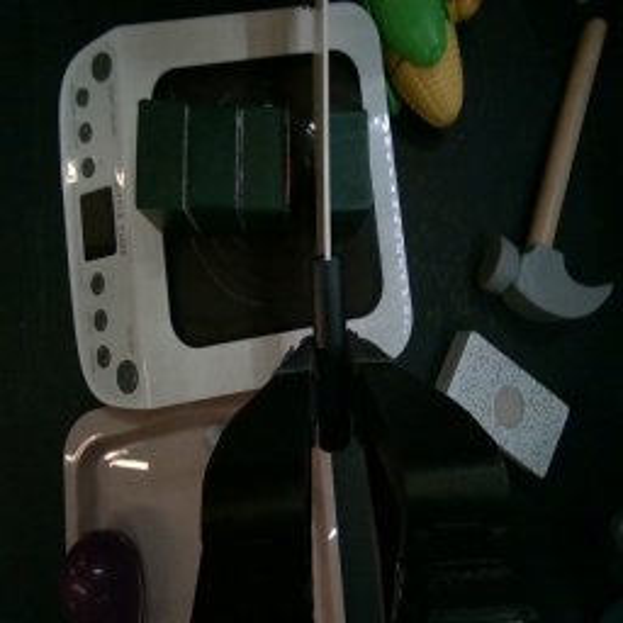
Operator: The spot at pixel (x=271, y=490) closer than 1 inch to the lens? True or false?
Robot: false
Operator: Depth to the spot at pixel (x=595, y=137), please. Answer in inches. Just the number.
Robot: 10.7
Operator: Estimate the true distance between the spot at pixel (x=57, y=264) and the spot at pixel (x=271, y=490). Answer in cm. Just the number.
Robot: 23.6
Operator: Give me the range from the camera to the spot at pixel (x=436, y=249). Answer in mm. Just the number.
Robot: 260
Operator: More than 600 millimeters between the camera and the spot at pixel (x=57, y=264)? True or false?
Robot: false
